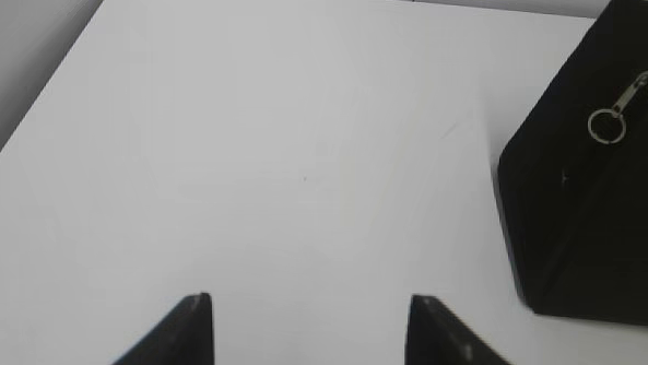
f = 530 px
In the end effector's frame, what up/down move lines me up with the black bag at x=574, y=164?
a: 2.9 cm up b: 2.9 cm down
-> b: 2.9 cm down
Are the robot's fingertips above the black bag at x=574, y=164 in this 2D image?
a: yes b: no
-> b: no
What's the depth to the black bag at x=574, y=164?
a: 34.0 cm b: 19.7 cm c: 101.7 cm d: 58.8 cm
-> a: 34.0 cm
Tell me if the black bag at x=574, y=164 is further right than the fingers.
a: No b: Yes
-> b: Yes
